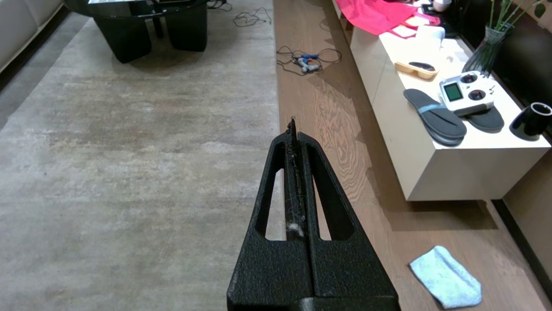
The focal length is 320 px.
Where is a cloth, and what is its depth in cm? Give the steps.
Pixel: (445, 276)
Edge pixels: (432, 294), (463, 266)
Span in the image = sqrt((463 - 432)**2 + (294 - 266)**2) = 42 px
Real span ~ 15.3 cm
Distance = focal length * real span / span in the image = 320 * 15.3 / 42 = 116.6 cm
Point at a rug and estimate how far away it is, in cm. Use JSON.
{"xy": [103, 198], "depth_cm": 134.6}
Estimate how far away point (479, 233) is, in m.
1.249
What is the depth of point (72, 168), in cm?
144.9
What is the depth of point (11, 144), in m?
1.542
